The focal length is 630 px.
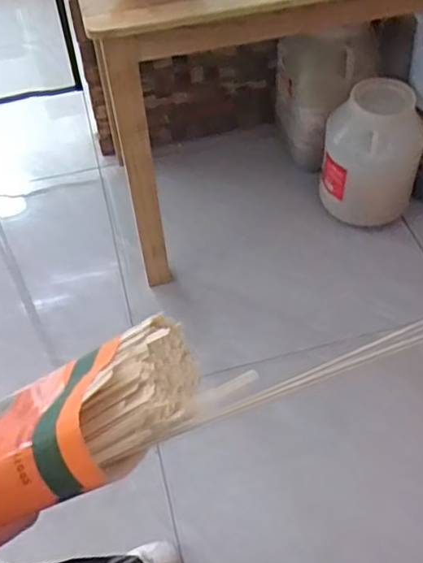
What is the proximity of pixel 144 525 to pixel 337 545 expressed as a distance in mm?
433

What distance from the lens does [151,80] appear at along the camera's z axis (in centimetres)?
194.9

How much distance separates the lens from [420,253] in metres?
1.876

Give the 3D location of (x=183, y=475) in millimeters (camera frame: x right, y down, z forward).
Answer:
(-65, 450, 1481)

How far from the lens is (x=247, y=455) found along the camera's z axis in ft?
5.095

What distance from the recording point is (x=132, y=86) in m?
1.343

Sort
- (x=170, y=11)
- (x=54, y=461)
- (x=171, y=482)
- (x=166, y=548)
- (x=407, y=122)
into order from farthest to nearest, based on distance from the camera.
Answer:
(x=407, y=122) → (x=171, y=482) → (x=166, y=548) → (x=170, y=11) → (x=54, y=461)

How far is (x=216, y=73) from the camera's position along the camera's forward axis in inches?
78.96

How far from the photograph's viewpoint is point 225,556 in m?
1.395

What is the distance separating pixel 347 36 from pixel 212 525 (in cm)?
141.8

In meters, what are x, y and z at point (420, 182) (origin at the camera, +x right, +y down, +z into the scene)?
(0.658, -0.314, 1.974)

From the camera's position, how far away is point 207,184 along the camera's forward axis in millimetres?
2052

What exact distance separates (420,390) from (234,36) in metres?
0.960

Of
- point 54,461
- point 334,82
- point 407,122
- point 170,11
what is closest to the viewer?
point 54,461

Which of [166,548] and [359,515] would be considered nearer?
[166,548]

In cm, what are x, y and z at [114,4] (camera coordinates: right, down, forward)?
(-21.0, -59.8, 133.3)

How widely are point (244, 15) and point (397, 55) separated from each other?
0.834 metres

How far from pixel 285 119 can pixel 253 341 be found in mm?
853

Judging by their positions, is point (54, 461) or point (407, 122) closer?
point (54, 461)

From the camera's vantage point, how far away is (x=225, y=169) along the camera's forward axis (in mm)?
2094

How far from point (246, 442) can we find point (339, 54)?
1.178 metres

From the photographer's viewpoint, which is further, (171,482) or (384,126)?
(384,126)

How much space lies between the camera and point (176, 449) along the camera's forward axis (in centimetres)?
150.9
